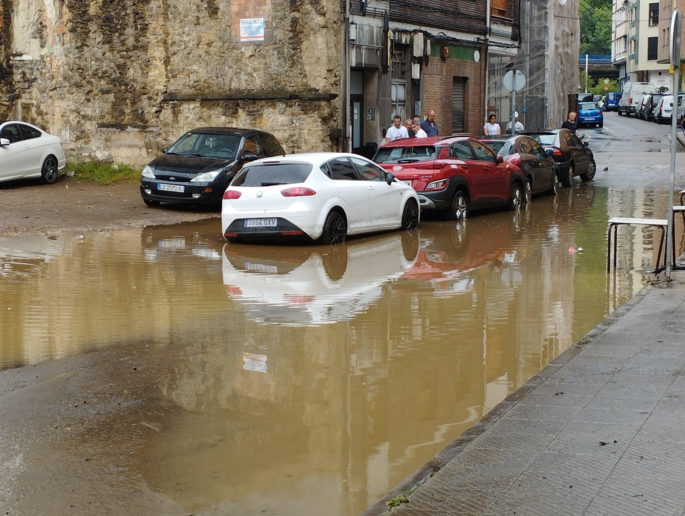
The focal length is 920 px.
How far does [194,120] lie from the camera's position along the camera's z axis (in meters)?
23.6

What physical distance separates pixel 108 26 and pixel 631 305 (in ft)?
61.4

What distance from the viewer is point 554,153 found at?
2372 centimetres

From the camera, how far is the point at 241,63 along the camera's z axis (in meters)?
22.9

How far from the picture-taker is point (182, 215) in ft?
58.5

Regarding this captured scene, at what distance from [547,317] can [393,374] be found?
252 centimetres

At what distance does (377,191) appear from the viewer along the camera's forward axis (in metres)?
14.8

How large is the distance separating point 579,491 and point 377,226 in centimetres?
1072

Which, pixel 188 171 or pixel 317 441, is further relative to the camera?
pixel 188 171

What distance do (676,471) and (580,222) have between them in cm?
1234

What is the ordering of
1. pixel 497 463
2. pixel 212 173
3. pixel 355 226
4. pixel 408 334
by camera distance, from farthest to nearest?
1. pixel 212 173
2. pixel 355 226
3. pixel 408 334
4. pixel 497 463

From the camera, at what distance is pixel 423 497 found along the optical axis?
168 inches

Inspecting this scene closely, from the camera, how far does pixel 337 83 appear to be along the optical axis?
22.5 metres

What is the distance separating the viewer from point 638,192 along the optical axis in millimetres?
21562

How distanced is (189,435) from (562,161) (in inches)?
780

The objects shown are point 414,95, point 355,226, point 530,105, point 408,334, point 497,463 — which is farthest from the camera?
point 530,105

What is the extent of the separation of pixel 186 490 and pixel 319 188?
9.05m

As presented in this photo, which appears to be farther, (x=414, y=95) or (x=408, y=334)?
(x=414, y=95)

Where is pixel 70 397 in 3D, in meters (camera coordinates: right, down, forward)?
(-1.85, 0.95, 6.23)

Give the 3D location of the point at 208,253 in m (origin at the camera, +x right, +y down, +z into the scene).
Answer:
(-1.90, -0.06, 13.02)

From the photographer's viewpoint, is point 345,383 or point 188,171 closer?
point 345,383

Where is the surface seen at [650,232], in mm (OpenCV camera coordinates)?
(5022, -417, 14938)

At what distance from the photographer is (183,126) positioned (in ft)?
77.7
